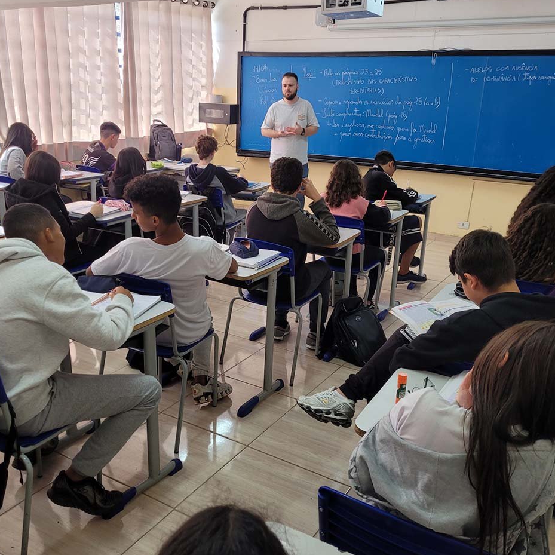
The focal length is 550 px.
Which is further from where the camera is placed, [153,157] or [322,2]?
[153,157]

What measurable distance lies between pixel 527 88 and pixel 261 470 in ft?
17.5

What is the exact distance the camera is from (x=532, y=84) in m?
5.92

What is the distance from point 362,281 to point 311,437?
8.05 feet

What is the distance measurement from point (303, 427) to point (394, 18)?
5.47 meters

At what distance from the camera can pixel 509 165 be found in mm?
6238

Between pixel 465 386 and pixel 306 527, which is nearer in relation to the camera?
pixel 465 386

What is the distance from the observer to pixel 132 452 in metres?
2.54

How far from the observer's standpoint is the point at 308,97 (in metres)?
7.29

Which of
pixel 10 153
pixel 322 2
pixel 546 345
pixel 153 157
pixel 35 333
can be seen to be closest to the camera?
pixel 546 345

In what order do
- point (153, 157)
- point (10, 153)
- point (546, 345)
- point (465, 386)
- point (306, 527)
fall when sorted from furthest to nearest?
point (153, 157)
point (10, 153)
point (306, 527)
point (465, 386)
point (546, 345)

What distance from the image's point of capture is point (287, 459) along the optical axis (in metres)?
2.54

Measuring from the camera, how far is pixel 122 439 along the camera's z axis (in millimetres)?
2040

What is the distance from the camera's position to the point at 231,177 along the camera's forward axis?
16.4ft

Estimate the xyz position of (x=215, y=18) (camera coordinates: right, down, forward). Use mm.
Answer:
(-888, -3731, 7945)

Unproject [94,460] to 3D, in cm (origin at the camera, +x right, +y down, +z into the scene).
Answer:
(-67, 67, 200)

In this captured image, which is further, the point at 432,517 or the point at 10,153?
the point at 10,153

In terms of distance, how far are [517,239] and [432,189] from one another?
4.50 m

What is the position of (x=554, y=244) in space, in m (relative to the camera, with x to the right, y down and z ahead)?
(1.20, -0.15, 2.40)

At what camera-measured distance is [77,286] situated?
1.76m

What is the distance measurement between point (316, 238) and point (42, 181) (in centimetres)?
182

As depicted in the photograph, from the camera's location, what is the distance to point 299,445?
2649 mm

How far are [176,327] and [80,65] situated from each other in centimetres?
492
